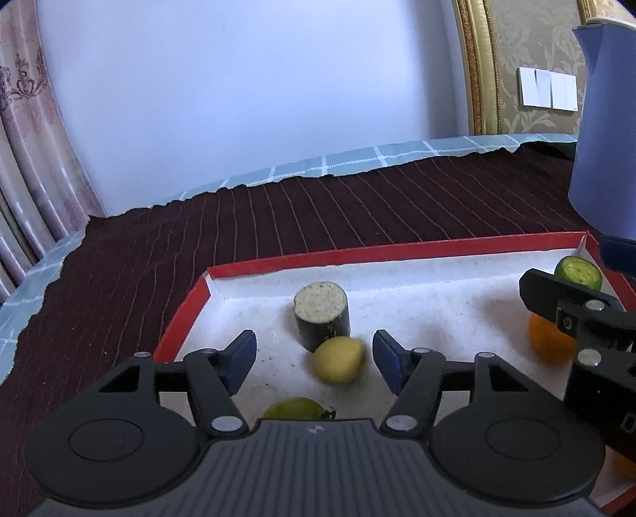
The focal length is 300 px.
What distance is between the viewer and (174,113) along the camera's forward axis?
67.5cm

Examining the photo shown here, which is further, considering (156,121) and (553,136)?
(156,121)

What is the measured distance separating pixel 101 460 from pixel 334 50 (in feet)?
2.423

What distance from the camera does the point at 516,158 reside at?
0.334 m

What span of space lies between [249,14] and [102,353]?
72.5 centimetres

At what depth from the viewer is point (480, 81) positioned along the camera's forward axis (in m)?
0.448

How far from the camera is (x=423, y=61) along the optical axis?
0.531 meters

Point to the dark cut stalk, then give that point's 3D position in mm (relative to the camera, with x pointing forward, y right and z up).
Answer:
[322,318], at (162, 4, -30)

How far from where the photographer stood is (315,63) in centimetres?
57.5

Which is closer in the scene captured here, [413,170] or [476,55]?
[413,170]

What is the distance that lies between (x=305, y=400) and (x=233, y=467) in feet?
0.297

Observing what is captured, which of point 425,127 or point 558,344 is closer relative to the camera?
point 558,344

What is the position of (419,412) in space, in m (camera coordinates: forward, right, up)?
(0.062, 0.025, -0.036)

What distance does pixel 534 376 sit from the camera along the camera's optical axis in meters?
0.128

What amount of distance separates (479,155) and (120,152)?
0.968 meters

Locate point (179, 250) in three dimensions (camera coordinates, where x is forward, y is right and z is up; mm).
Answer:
(335, -166, 17)

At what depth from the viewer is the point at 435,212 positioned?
0.919 ft

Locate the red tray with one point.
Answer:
(254, 266)

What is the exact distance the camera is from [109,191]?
0.851 metres
